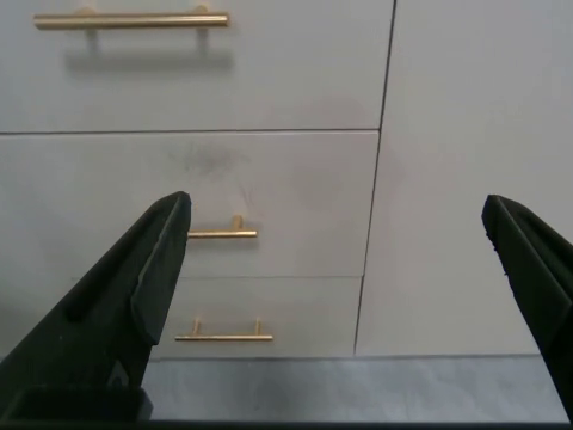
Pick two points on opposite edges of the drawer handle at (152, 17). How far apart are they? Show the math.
True size ≈ 14.2 cm
Endpoints: (33, 19), (228, 17)
Size in the image = √((228 − 33)² + (19 − 17)²) = 195 px
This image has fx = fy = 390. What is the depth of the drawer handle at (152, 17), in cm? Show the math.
Distance = focal length × true size ÷ size in the image = 390 × 14.2 ÷ 195 = 28.4 cm
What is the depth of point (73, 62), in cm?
32.6
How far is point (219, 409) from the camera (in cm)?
70.4
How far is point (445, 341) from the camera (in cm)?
69.2
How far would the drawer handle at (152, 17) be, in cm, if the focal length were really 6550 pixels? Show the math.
Distance = focal length × true size ÷ size in the image = 6550 × 14.2 ÷ 195 = 477.0 cm
